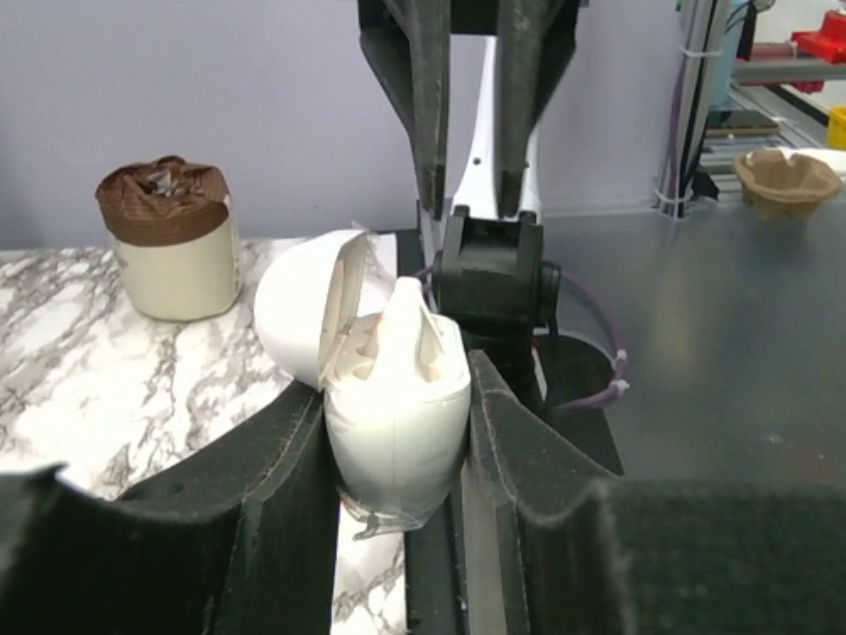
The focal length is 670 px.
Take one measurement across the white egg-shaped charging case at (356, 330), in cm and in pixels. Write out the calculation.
True span: about 4.9 cm
Edges: (305, 242), (448, 488)
Span in the image = sqrt((448 - 305)^2 + (488 - 242)^2) = 285 px
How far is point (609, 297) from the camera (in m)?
0.644
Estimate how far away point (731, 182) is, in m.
0.815
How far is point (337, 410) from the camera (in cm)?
10.0
